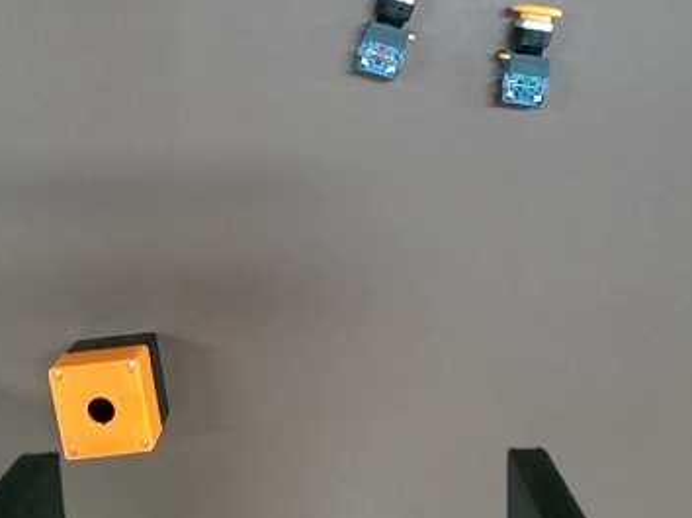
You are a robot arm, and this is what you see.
Camera distance of the point at (593, 268)? -> 63.4 cm
Camera distance of the point at (137, 401)? -> 59.6 cm
Camera distance of the point at (6, 104)? -> 59.7 cm
Camera distance of the point at (501, 53)? -> 58.8 cm
Camera distance of the point at (38, 350)? -> 65.0 cm
